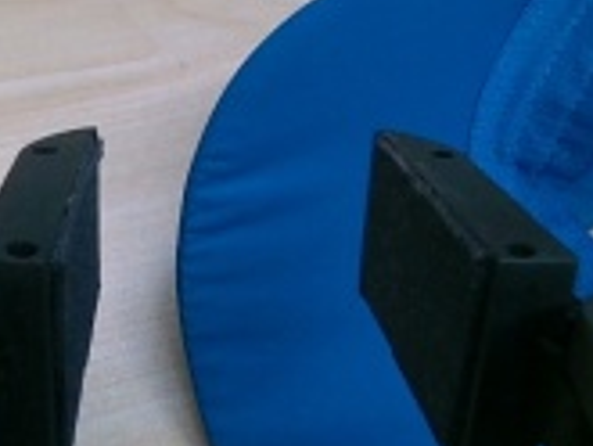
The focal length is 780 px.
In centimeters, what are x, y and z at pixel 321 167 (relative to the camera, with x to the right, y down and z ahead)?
(0.4, -1.1, 15.8)

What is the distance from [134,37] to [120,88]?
1.9 cm

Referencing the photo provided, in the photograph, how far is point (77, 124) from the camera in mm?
181

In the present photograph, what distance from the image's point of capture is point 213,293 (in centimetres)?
14.7

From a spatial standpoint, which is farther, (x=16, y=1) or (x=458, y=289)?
(x=16, y=1)

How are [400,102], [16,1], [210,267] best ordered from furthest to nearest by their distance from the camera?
[16,1], [400,102], [210,267]

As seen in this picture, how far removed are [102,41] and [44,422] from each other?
0.457 ft

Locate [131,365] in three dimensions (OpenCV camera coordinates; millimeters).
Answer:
(-33, 28, 152)

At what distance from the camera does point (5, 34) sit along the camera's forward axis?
191 mm

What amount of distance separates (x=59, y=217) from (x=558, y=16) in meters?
0.141

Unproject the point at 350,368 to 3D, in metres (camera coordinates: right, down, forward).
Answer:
(0.010, 0.028, 0.153)

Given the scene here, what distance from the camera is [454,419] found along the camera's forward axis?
8.8cm

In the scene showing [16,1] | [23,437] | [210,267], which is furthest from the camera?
[16,1]

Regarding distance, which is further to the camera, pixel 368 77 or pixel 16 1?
pixel 16 1

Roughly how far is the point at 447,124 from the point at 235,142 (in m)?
0.053

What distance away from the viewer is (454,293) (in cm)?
8.6

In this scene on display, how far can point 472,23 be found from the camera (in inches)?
7.03

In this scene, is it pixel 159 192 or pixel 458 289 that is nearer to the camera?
pixel 458 289

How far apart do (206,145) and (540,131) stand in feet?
0.268

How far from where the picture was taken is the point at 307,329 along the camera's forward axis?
0.502 feet

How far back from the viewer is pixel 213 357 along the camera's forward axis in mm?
146

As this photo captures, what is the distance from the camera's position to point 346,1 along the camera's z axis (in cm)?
15.9

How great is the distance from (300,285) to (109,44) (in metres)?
0.088
